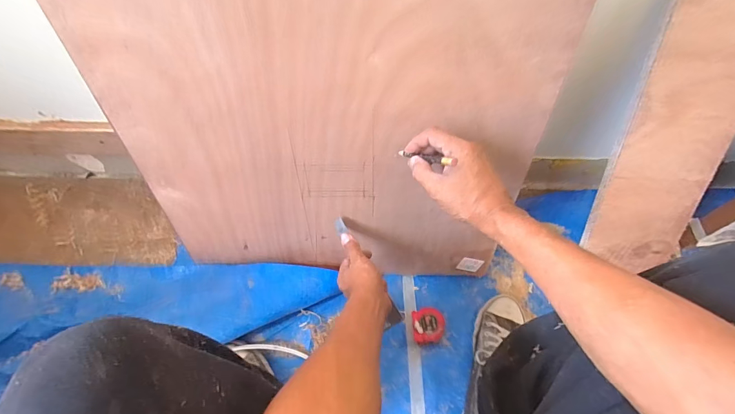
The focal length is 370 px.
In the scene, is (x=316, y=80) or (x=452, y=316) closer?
(x=316, y=80)

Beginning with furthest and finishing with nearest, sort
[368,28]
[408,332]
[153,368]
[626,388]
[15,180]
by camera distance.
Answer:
[15,180], [408,332], [368,28], [626,388], [153,368]

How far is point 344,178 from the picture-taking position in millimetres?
585

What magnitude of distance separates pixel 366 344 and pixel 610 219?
518mm

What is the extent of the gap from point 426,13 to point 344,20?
9.1 cm

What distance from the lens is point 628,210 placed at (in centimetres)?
64.4

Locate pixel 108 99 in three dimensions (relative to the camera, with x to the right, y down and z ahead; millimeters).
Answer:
(-336, -139, 479)

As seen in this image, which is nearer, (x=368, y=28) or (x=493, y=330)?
(x=368, y=28)

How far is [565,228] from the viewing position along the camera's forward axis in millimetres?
833

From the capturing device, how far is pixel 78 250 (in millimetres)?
793

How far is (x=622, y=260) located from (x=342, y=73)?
0.63m

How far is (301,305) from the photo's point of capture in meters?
0.69

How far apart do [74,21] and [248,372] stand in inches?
16.68

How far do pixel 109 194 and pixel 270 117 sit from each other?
599 millimetres

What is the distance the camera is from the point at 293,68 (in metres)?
0.45

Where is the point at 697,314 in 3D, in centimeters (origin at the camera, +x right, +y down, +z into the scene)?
(24.0, 7.8, 26.9)

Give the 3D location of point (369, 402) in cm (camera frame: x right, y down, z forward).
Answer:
(0.2, 17.5, 33.1)

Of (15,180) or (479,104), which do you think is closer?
(479,104)

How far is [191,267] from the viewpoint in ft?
2.50

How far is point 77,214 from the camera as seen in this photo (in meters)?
0.84

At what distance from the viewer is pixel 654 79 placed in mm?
522

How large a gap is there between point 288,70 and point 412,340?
1.744 feet

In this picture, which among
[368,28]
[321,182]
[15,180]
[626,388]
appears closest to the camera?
[626,388]
